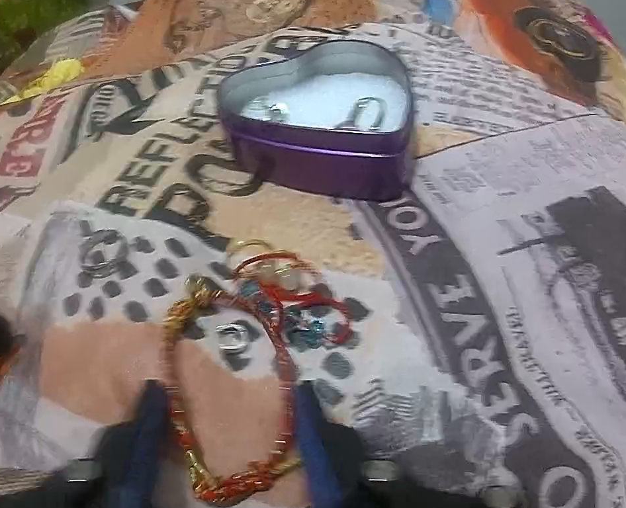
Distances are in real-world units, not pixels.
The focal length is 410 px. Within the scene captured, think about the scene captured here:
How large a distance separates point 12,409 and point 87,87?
27.0cm

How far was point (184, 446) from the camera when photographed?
0.098 m

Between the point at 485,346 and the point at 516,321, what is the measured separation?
17mm

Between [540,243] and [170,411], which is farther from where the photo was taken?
[540,243]

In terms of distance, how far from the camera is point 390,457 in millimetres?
100

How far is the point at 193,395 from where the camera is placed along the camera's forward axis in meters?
0.111

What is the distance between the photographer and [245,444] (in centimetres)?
10.3

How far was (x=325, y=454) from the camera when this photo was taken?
0.084 metres

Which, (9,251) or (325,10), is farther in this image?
(325,10)

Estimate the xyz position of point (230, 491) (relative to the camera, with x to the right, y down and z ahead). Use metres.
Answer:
(-0.019, 0.060, 0.090)

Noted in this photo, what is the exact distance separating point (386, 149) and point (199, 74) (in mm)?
159

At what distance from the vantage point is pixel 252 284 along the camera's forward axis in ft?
0.486

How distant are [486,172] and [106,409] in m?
0.187

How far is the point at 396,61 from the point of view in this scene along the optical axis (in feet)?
0.644

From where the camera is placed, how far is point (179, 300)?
0.137 m

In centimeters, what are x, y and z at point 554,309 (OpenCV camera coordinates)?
(9.2, 1.7, 13.3)

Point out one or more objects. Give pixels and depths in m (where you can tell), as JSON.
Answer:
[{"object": "purple heart-shaped tin", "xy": [317, 122]}, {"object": "red-and-gold bracelet", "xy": [231, 419]}, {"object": "newsprint-patterned blanket", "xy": [568, 320], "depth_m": 0.130}]
